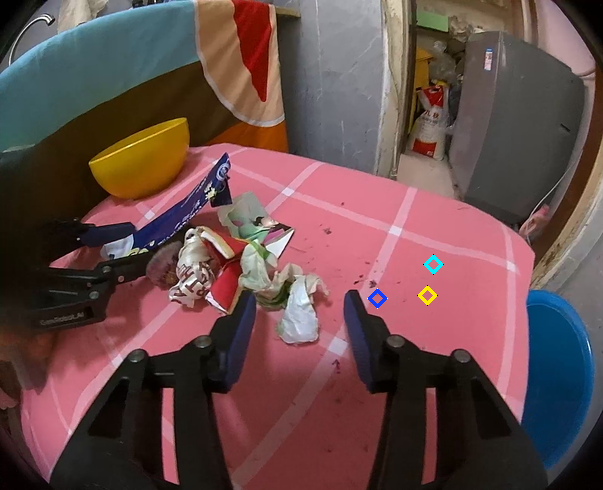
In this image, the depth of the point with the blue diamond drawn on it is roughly 5.3 inches.
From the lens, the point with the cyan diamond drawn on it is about 5.6 inches away.
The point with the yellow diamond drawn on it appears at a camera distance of 5.0 inches.
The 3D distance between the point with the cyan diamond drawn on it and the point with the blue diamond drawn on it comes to 2.0 inches.
